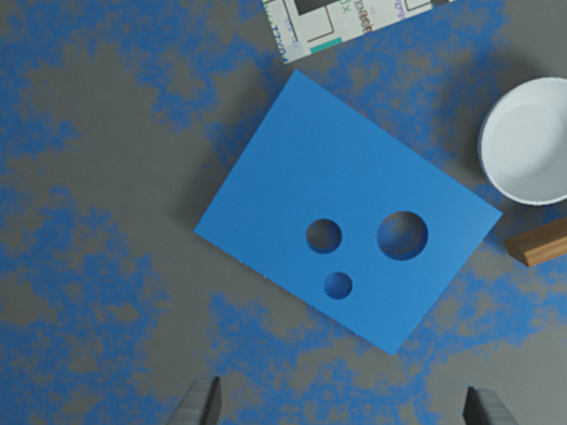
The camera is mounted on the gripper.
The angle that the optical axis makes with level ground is 78 degrees.
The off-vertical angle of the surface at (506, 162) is 90 degrees.
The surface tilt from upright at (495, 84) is 90 degrees.
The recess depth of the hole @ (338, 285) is 1.2 cm.
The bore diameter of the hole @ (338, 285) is 2.4 cm.
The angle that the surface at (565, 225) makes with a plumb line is 0 degrees.
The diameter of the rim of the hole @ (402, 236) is 4.2 cm.
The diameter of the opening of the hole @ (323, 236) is 3.0 cm.
